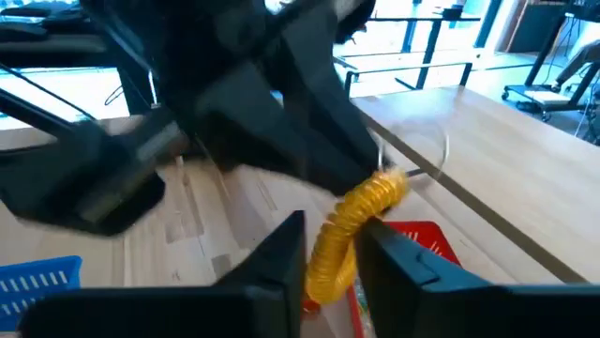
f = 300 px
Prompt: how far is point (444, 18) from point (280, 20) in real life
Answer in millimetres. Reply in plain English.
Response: It's about 3140 mm.

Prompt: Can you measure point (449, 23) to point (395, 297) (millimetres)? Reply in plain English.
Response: It comes to 3382 mm.

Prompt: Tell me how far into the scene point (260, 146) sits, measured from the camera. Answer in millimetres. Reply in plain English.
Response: It's roughly 110 mm from the lens.

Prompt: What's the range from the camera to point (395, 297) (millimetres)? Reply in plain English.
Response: 70 mm.

